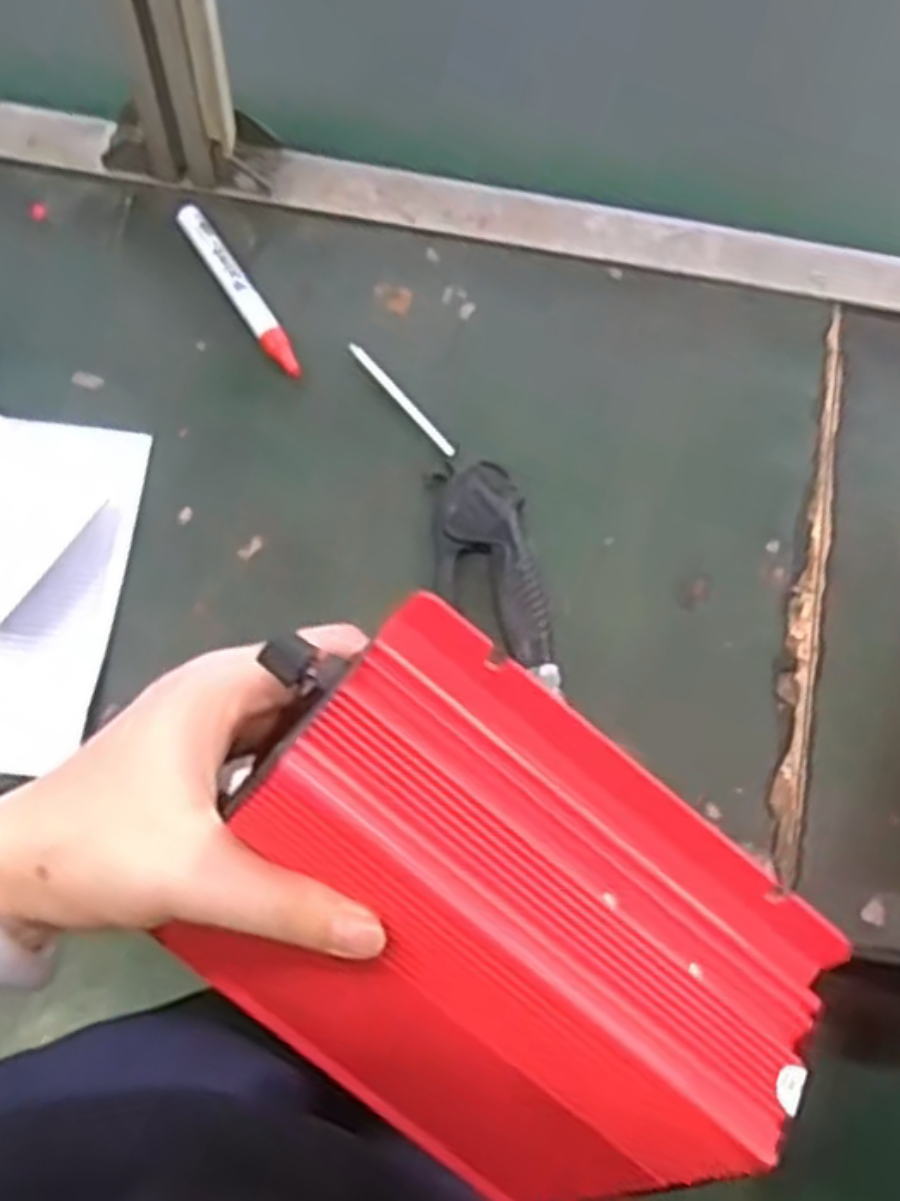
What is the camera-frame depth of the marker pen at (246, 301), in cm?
69.8
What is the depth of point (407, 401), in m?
0.680
